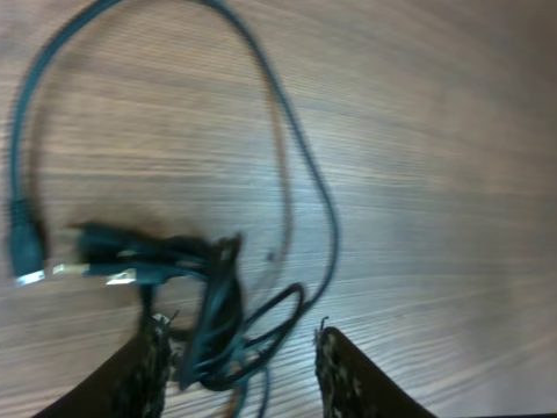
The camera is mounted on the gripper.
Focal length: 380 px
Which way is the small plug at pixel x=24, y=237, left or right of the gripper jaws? left
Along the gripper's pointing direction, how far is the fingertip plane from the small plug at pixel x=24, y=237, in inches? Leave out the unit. 3.4
